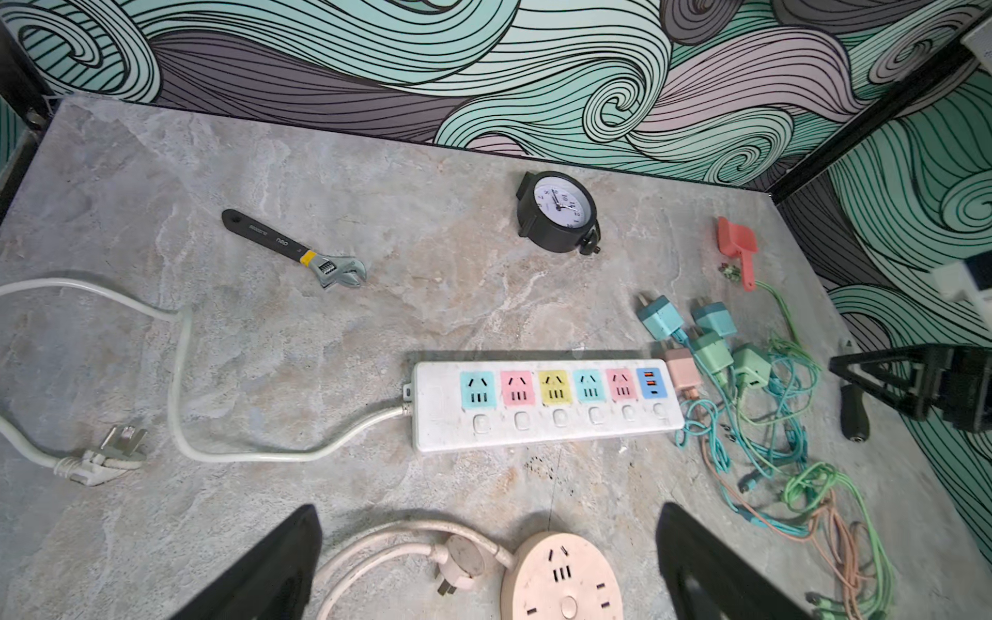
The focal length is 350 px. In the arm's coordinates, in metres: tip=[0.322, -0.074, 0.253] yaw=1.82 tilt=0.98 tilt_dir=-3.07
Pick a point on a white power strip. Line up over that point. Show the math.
White power strip: pixel (439, 408)
Going straight down, the gripper lands at: (410, 521)
Offset right in the picture ≈ 0.016 m
Offset up in the picture ≈ 0.085 m
Picture right, in the arm's axes = (cos(yaw), sin(yaw)) = (cos(1.82), sin(1.82)) = (-0.247, 0.969)
Picture up, in the arm's axes = (-sin(yaw), cos(yaw)) = (-0.969, -0.247)
Move = offset right * picture right + offset up * picture up = 0.016 * (-0.247, 0.969) + 0.085 * (-0.969, -0.247) = (-0.086, -0.005) m
New position = tip + move = (0.322, -0.074) + (-0.086, -0.005) = (0.236, -0.079) m
Length of the move = sqrt((-0.086)^2 + (-0.005)^2) = 0.086 m
Lined up already (within 0.02 m)? 0.086 >= 0.02, so no
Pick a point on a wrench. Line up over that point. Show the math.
Wrench: pixel (295, 249)
Going straight down, the gripper lands at: (410, 521)
Offset right in the picture ≈ -0.145 m
Offset up in the picture ≈ 0.237 m
Picture right, in the arm's axes = (cos(yaw), sin(yaw)) = (cos(1.82), sin(1.82)) = (-0.247, 0.969)
Picture up, in the arm's axes = (-sin(yaw), cos(yaw)) = (-0.969, -0.247)
Move = offset right * picture right + offset up * picture up = -0.145 * (-0.247, 0.969) + 0.237 * (-0.969, -0.247) = (-0.194, -0.199) m
New position = tip + move = (0.322, -0.074) + (-0.194, -0.199) = (0.128, -0.273) m
Length of the move = sqrt((-0.194)^2 + (-0.199)^2) = 0.278 m
Lined up already (within 0.02 m)? 0.278 >= 0.02, so no
